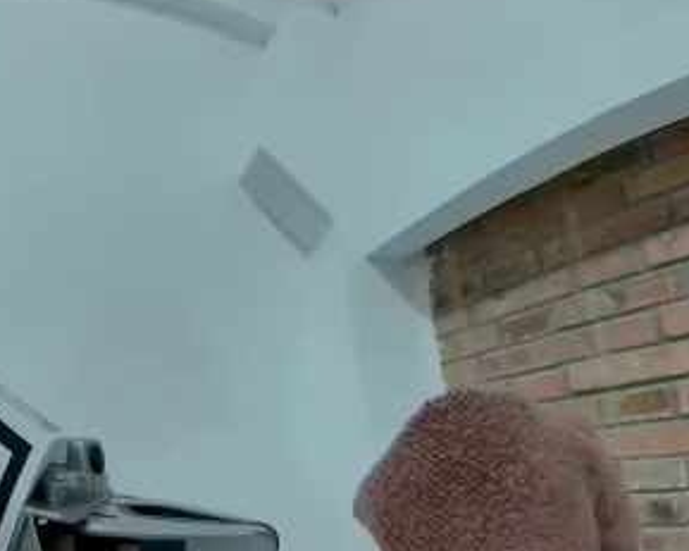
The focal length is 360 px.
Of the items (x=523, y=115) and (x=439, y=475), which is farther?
(x=523, y=115)

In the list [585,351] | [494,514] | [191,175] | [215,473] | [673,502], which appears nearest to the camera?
[494,514]

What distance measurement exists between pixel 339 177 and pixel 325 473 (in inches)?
25.04

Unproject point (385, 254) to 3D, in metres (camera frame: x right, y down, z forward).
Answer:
(0.087, -0.048, 0.834)

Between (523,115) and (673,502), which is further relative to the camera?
(523,115)

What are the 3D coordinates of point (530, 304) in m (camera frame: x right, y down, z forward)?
(0.333, 0.042, 0.611)

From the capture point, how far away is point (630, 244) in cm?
46.3

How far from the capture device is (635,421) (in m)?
0.39

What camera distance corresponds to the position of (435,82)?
2.355 feet

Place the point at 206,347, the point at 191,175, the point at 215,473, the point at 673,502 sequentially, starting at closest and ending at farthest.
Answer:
the point at 673,502, the point at 215,473, the point at 206,347, the point at 191,175

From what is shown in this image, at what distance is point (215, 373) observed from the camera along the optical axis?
2.486ft

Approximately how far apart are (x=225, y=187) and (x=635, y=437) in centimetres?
100.3

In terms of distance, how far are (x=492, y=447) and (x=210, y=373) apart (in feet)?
2.53

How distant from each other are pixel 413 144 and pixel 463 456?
0.75m

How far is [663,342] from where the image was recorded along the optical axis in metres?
0.39

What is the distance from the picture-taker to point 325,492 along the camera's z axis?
0.63 m

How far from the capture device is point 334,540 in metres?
0.57

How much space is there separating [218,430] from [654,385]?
0.79 metres

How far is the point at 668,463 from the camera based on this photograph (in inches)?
12.97

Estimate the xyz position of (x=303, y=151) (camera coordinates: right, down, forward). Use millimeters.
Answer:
(-98, -275, 877)

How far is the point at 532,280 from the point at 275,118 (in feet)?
2.23

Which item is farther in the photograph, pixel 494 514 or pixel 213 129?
pixel 213 129

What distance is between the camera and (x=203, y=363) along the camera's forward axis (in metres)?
0.76
